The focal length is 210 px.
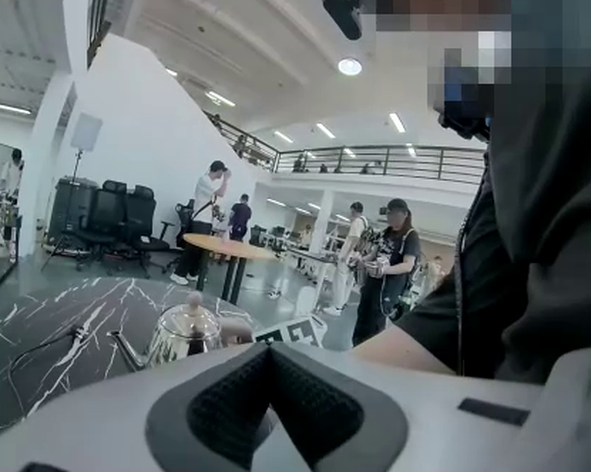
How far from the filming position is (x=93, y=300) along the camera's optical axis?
0.481 m

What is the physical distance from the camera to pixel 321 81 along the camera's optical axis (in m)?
6.105

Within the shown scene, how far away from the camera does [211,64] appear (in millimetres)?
5894

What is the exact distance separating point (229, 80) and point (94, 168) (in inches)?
247.99

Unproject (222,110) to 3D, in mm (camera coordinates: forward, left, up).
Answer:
(8245, 3038, 5548)

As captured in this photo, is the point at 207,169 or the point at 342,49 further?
the point at 342,49

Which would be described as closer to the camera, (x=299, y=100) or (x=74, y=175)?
(x=74, y=175)

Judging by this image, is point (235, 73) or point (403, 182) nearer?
point (403, 182)

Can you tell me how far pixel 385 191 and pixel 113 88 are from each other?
219.61 inches

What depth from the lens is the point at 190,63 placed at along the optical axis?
19.011 feet

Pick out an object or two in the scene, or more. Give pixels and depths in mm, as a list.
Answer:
- kettle [185, 333]: 274 mm

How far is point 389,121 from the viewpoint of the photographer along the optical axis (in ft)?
21.028

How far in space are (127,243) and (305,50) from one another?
21.517 ft

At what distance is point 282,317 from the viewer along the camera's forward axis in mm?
2770

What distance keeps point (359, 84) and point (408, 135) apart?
241.9 cm

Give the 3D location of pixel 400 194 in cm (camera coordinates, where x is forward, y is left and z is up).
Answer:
(434.5, -222.5, 87.8)

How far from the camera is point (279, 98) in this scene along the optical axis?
7.152 meters

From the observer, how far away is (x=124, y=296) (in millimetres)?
588
